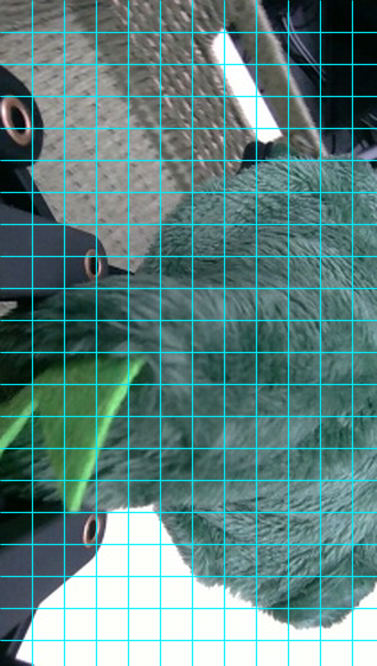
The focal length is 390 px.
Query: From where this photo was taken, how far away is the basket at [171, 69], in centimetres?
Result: about 31.3 centimetres
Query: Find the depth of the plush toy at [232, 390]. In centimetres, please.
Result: about 6.7 centimetres
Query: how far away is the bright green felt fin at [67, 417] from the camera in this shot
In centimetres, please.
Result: about 6.1 centimetres
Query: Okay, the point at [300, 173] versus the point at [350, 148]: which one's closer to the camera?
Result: the point at [300, 173]
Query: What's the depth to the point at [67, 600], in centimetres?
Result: about 27.8 centimetres
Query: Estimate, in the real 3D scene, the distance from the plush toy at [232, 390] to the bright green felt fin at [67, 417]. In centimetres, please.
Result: about 2.8 centimetres
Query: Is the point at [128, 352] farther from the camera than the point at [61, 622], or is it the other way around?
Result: the point at [61, 622]
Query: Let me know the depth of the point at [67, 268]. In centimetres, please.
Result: about 7.2 centimetres
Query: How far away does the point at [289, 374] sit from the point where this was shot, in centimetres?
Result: about 7.0 centimetres
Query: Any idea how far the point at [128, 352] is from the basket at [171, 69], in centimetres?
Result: about 32.9 centimetres
